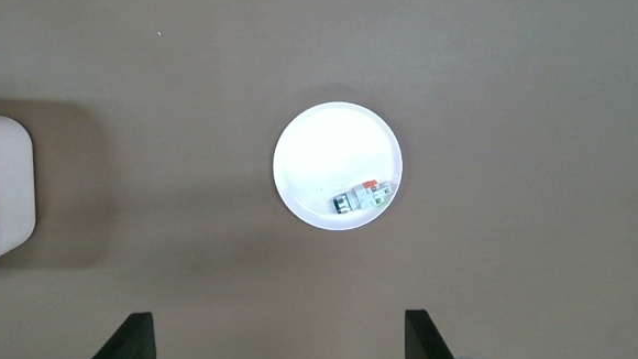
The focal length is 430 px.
Input: The white plate width?
1: 11 inches
2: 16 inches
3: 7 inches
4: 24 inches
Output: 3
